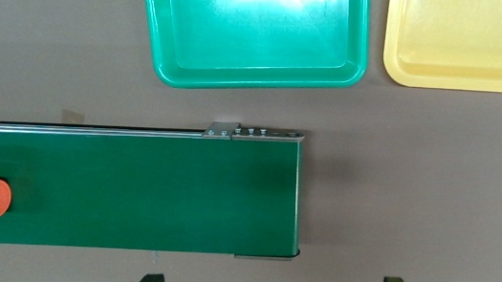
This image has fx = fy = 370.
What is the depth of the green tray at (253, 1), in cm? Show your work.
Real size ~ 25.0 cm
Edges: (146, 4), (368, 4)
Size in pixels = 368 - 146 = 222 px
Distance from the camera = focal length * real size / size in pixels = 370 * 25.0 / 222 = 41.7 cm
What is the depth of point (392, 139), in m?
0.480
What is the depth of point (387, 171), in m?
0.493
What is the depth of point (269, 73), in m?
0.452
